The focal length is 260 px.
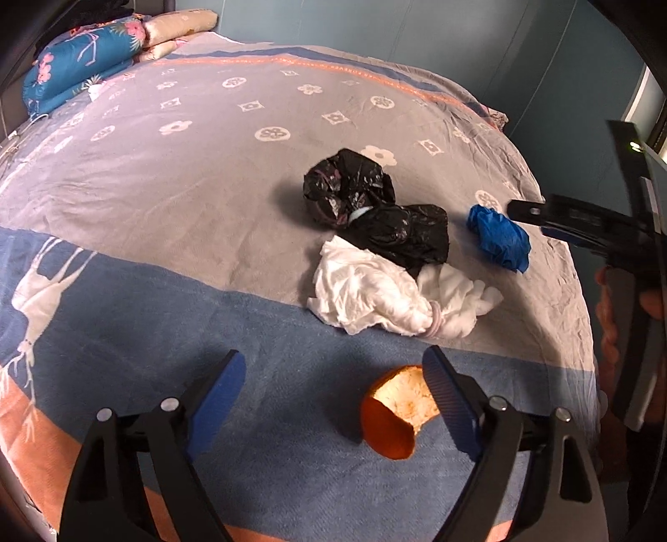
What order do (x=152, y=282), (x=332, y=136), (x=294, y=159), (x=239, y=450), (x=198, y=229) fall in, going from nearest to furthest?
1. (x=239, y=450)
2. (x=152, y=282)
3. (x=198, y=229)
4. (x=294, y=159)
5. (x=332, y=136)

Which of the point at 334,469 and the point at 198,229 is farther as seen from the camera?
the point at 198,229

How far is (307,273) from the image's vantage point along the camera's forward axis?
0.166 meters

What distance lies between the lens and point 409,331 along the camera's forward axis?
142 mm

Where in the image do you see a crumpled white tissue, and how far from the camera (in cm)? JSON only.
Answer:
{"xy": [384, 292], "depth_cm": 14.0}

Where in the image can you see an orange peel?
[396,413]

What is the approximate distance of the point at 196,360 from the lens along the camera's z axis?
4.68 inches

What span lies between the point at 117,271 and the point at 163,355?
0.261ft

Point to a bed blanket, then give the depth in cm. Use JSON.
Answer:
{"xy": [209, 175], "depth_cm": 20.8}

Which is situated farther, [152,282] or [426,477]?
[152,282]

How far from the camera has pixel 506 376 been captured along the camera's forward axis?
15.0 cm

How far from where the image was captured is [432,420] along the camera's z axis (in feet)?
0.415

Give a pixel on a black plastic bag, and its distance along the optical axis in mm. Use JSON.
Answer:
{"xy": [377, 212], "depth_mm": 179}

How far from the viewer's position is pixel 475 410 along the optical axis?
6.5 centimetres

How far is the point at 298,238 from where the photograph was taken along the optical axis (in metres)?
0.183

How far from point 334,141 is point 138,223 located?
0.236 metres

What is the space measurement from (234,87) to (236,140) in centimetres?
21.6

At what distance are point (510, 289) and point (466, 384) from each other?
6.99 inches

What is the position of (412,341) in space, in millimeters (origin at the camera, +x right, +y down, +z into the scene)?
(49, 37, 153)

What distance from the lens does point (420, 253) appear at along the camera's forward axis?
0.177m

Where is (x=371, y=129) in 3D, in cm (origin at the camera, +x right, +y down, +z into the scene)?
(5.4, -21.9, 31.5)

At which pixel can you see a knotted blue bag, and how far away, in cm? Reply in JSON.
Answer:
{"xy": [498, 236], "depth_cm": 20.8}
